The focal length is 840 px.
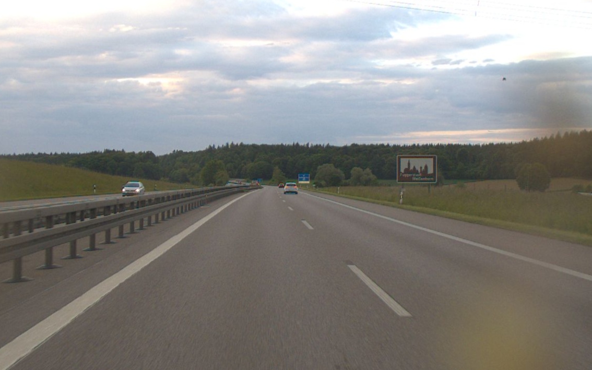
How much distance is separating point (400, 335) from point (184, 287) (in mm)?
4493

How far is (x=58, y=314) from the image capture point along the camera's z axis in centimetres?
949

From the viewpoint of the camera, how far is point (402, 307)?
1049 centimetres

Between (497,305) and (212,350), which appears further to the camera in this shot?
(497,305)

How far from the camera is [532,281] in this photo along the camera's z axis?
44.5 feet

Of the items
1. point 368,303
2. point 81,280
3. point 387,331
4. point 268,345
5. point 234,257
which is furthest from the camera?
point 234,257

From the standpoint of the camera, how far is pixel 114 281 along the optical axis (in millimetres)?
12590

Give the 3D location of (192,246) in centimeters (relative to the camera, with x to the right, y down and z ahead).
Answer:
(-239, 134, 1940)

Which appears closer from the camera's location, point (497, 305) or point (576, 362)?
point (576, 362)

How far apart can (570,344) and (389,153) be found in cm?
5635

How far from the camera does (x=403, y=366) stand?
706 centimetres

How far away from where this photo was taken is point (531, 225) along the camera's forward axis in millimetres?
30185

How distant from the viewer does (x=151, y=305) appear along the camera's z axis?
10304 mm

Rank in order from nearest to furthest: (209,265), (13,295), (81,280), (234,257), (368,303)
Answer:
(368,303)
(13,295)
(81,280)
(209,265)
(234,257)

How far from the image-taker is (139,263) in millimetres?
15396

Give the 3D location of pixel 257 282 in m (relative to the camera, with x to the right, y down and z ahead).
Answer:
(-0.58, 1.41, 12.74)

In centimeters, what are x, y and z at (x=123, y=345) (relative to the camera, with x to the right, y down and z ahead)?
(-160, 143, 783)

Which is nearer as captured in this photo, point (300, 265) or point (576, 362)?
point (576, 362)

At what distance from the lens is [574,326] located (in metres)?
9.24

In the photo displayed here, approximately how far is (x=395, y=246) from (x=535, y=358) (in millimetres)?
12945

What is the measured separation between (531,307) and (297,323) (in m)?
3.25

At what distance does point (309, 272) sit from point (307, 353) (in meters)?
6.86

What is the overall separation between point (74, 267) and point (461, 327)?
8333 mm
